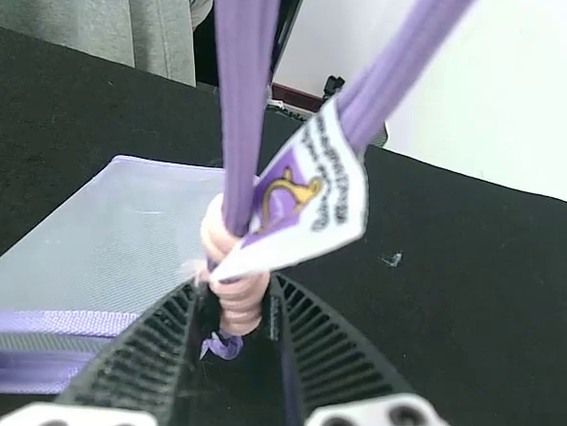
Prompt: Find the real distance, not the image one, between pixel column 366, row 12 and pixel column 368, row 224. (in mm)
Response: ~1354 millimetres

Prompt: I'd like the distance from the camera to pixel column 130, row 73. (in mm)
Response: ~453 millimetres

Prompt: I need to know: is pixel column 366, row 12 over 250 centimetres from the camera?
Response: No

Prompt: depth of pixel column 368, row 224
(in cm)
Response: ~40.0 centimetres

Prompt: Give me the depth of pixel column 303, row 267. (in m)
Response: ~0.346 metres

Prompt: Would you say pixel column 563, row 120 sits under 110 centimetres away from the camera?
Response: Yes

